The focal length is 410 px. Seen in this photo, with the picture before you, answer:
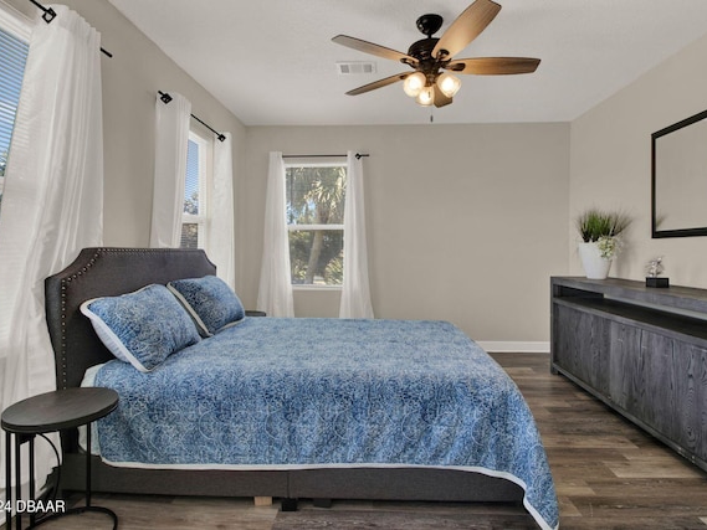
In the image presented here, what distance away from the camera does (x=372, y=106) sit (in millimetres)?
3981

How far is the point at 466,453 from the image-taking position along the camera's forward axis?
5.62ft

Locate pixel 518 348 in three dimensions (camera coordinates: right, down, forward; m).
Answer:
(1.86, 0.94, 4.56)

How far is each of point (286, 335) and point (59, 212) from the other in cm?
136

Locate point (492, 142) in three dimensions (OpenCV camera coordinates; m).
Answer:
(1.55, -1.37, 4.52)

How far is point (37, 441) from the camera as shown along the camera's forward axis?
5.96ft

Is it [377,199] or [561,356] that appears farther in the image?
[377,199]

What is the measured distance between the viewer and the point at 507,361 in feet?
13.8

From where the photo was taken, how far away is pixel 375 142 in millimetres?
4601

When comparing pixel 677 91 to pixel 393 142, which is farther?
pixel 393 142

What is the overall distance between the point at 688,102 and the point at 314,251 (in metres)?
3.56

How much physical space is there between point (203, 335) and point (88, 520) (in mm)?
1081

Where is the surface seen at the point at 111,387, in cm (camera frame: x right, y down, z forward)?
(-107, 54, 183)

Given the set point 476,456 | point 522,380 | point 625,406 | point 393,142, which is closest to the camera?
point 476,456

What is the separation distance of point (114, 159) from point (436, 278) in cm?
327

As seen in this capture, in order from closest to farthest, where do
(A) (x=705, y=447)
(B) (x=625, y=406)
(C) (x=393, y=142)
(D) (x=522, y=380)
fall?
(A) (x=705, y=447) < (B) (x=625, y=406) < (D) (x=522, y=380) < (C) (x=393, y=142)

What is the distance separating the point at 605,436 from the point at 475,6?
2.59 metres

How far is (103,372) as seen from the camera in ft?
6.26

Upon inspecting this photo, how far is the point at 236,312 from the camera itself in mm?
3108

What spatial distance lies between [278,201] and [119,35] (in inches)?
88.9

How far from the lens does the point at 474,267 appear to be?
15.0 ft

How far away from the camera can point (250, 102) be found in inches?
156

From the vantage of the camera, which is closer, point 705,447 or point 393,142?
point 705,447
